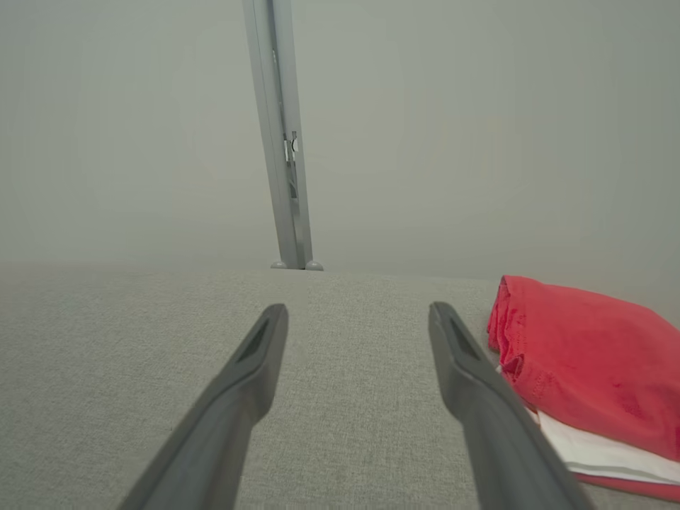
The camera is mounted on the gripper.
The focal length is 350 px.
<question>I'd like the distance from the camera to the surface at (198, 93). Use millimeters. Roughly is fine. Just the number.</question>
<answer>644</answer>
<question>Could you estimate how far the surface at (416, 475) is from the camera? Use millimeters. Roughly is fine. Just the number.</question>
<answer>179</answer>
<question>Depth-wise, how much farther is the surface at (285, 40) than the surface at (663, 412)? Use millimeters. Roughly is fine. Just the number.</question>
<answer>412</answer>
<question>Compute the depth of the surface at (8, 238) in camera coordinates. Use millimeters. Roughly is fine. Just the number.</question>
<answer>890</answer>
